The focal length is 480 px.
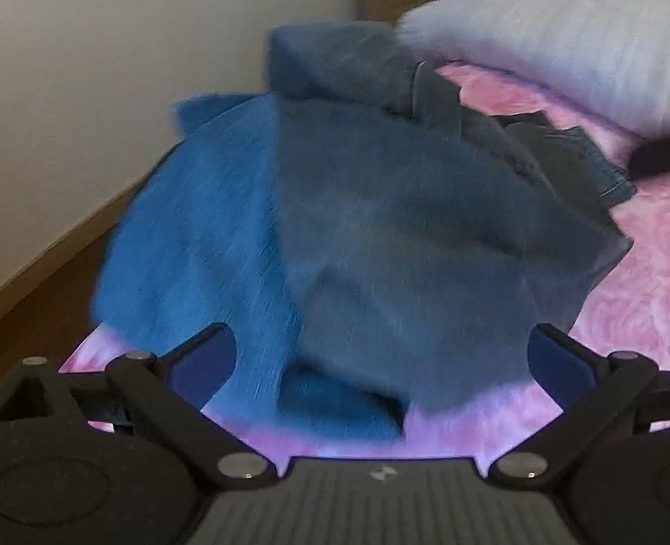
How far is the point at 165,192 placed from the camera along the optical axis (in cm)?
37.3

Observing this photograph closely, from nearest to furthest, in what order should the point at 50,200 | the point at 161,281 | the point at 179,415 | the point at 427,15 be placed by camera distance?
1. the point at 179,415
2. the point at 161,281
3. the point at 427,15
4. the point at 50,200

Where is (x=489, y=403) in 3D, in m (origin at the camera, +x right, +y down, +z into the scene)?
(0.122, 0.109, 0.362)

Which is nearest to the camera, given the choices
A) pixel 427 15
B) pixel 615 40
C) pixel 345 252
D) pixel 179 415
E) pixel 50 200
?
pixel 179 415

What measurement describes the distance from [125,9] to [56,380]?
4.761 feet

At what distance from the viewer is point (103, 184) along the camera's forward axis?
54.79 inches

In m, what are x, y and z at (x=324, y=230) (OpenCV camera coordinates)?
(-0.006, -0.024, 0.269)

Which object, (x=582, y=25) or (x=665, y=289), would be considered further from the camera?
(x=582, y=25)

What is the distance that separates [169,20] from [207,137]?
4.030 ft

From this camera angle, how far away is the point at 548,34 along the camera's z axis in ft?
2.13

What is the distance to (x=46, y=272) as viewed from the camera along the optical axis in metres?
1.32

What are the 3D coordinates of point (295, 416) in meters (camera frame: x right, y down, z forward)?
(-0.027, 0.097, 0.306)

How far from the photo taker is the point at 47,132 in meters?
1.15

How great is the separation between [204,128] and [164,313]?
155 mm

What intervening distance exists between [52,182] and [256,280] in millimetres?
1277

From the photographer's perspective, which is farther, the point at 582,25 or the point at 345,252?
the point at 582,25

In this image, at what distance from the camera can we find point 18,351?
45.24 inches

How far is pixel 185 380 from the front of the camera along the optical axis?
10.9 centimetres

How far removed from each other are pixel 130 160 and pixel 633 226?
1437 mm

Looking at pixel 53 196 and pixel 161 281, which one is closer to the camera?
pixel 161 281

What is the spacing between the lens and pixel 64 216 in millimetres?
1319

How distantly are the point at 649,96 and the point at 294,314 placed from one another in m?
0.64

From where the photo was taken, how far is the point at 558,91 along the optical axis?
70.7 centimetres
